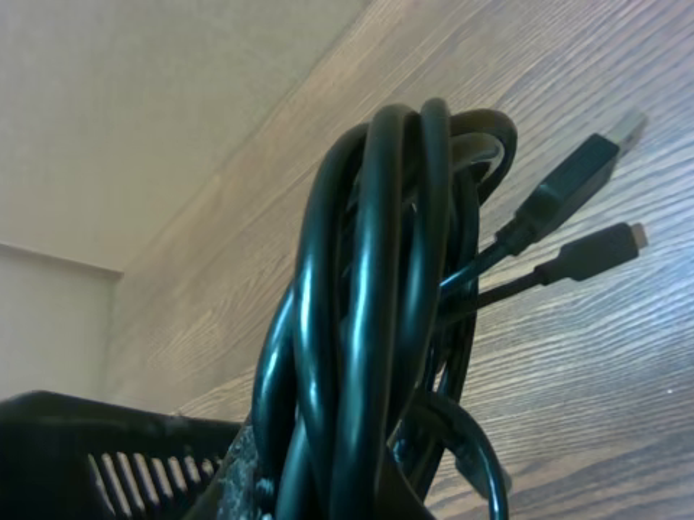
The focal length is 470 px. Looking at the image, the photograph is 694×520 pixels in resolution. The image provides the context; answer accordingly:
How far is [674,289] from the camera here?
28.2 centimetres

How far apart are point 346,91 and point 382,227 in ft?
1.791

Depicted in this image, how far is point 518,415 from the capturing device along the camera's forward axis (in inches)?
13.05

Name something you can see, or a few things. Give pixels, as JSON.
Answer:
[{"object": "cables", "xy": [375, 289]}]

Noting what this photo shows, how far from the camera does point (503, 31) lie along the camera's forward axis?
41.8cm

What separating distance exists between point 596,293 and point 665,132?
0.112 metres

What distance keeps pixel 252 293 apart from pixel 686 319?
47.8 centimetres

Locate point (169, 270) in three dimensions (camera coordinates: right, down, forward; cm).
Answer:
(-33.0, 2.0, 86.1)

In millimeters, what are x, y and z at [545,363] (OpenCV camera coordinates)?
(136, 71, 326)

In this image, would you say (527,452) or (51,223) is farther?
(51,223)

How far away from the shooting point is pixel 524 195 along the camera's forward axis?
14.51 inches

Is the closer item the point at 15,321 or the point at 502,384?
the point at 502,384

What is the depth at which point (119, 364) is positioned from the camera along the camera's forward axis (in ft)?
3.115

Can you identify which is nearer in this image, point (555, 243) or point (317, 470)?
point (317, 470)

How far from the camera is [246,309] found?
2.057ft

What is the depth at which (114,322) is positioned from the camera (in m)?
1.029

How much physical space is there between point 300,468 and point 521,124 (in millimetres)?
375

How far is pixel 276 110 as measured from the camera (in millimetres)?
697
